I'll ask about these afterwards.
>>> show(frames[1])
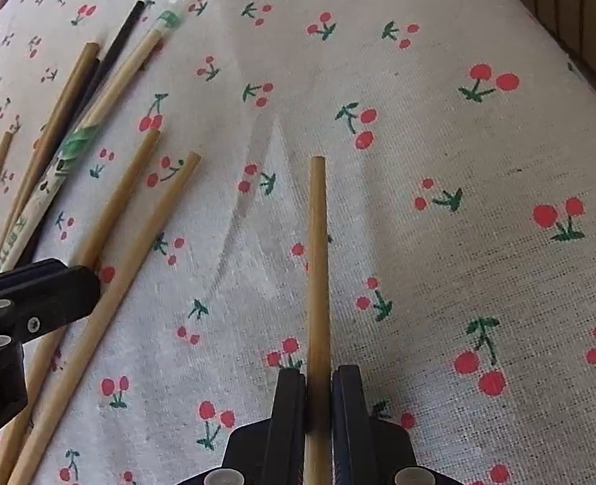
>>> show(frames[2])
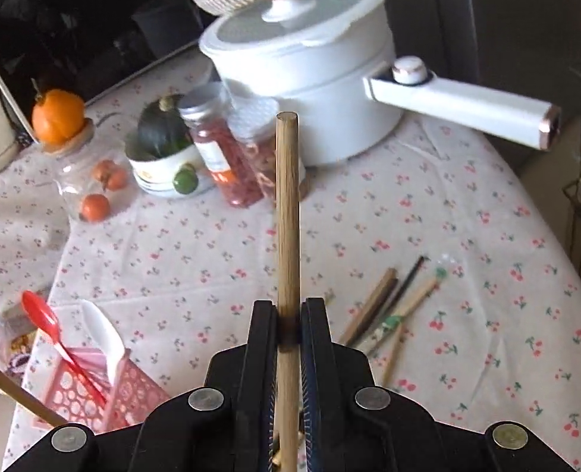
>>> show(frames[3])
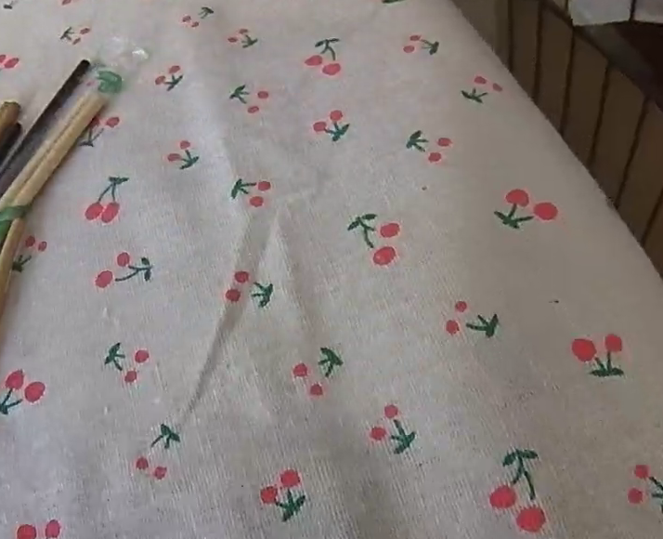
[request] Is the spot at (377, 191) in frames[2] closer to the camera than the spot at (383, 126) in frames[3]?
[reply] No.
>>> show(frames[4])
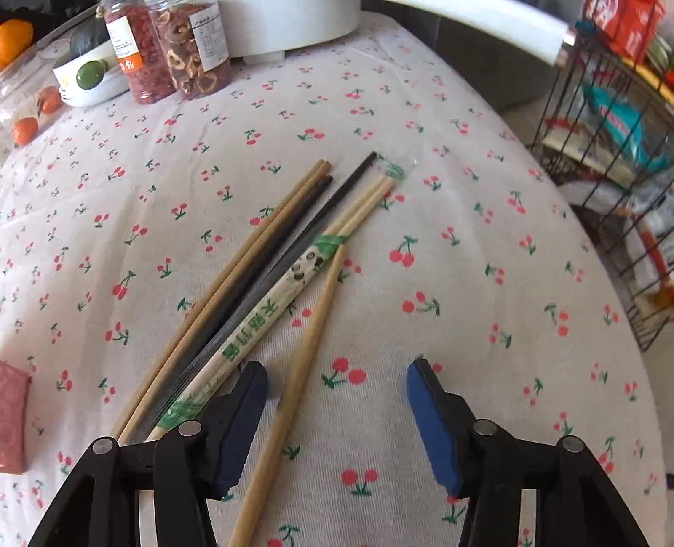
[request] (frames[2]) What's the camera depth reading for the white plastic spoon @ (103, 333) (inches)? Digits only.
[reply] 11.6
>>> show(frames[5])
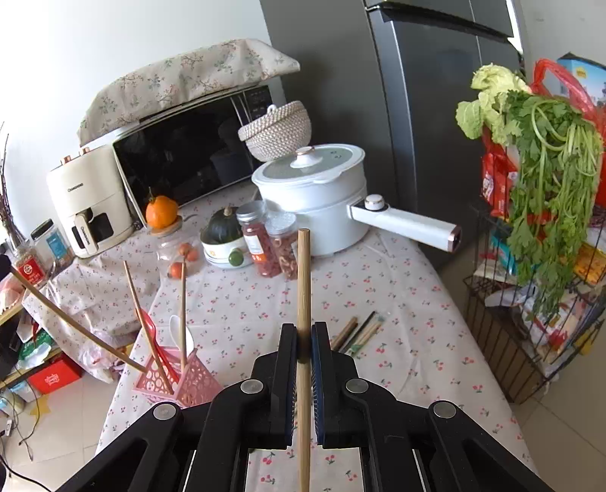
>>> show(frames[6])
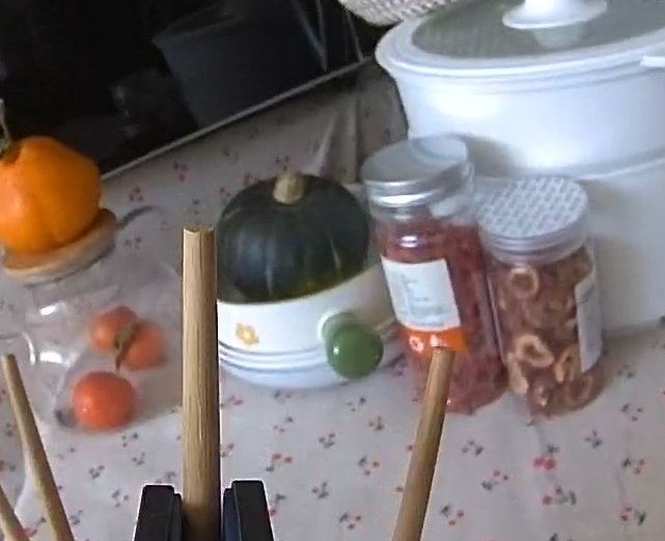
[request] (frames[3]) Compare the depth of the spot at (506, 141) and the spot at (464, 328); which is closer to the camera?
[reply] spot at (464, 328)
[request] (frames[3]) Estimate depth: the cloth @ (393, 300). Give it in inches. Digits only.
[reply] 6.9
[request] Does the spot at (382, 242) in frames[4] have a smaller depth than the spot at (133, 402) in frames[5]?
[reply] Yes.
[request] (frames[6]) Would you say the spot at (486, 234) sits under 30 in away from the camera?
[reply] Yes.
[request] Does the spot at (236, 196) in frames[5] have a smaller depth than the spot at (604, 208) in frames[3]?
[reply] No.
